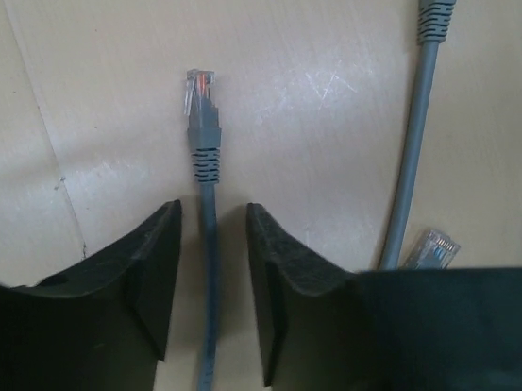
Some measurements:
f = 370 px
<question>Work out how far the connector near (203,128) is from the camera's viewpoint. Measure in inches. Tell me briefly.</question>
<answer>It's 5.5 in away.</answer>
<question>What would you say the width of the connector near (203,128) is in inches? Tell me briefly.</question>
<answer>Somewhere near 0.5 in.</answer>
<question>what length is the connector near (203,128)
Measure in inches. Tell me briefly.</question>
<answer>I'd put the connector near (203,128) at 1.8 in.</answer>
